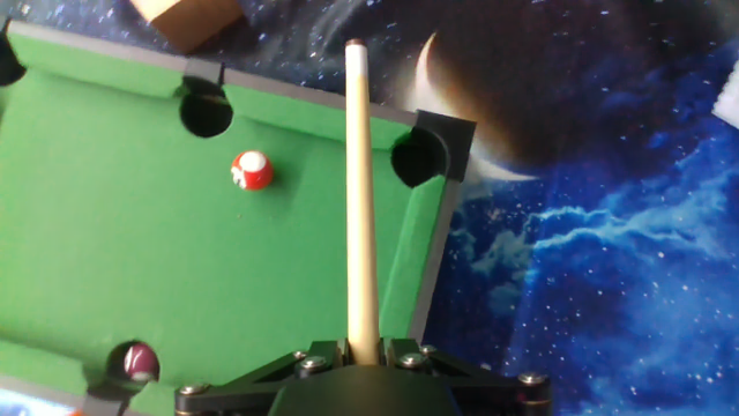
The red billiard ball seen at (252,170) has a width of 2.5 centimetres.
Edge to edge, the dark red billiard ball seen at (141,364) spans 2.2 centimetres.
